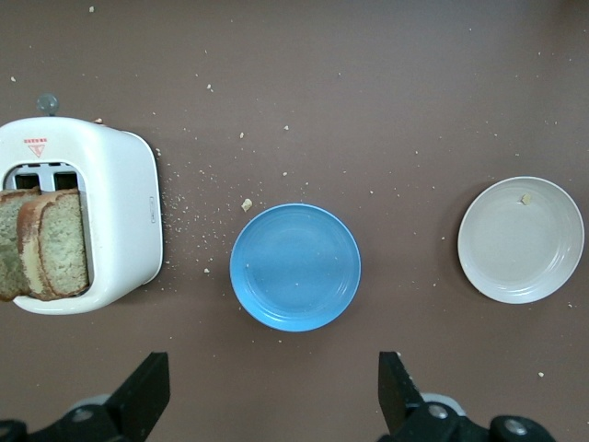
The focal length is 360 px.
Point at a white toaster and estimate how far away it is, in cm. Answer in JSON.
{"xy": [51, 154], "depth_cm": 38.1}
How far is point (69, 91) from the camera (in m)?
0.53
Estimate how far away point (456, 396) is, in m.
0.59
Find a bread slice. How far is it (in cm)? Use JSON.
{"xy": [51, 249], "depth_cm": 34.2}
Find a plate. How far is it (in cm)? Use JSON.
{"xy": [522, 234], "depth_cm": 55.5}
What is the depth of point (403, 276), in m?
0.57
